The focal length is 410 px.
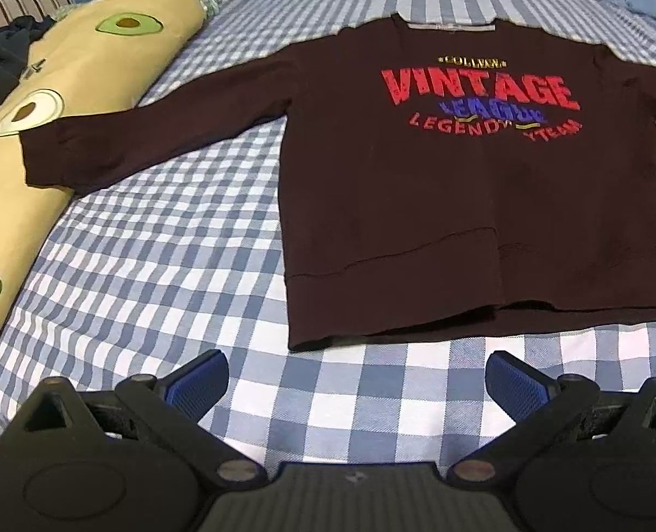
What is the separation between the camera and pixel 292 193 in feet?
1.295

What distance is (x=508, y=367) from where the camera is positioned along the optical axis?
11.5 cm

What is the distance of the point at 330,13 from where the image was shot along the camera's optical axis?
2.485ft

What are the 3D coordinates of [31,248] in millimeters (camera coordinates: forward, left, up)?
(417, 381, 21)

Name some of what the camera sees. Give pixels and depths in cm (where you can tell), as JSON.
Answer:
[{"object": "checked bed", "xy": [135, 260], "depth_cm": 39.5}, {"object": "avocado-print pillow", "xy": [0, 184]}]

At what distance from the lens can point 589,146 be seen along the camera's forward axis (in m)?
0.392

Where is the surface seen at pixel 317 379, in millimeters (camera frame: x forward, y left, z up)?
(280, 8, -80)

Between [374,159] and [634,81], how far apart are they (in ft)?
1.543

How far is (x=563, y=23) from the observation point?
2.145 ft

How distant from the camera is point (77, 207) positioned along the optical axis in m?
0.475

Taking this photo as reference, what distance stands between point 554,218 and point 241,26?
804mm

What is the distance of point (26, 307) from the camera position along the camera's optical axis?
0.383 m

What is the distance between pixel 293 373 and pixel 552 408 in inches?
8.98

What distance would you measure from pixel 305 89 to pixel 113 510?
557 mm

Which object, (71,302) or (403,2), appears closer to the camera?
(71,302)

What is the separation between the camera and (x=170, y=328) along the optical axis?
33.1 centimetres

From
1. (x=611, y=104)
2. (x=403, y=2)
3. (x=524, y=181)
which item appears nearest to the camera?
(x=524, y=181)

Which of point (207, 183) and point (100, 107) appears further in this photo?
point (100, 107)
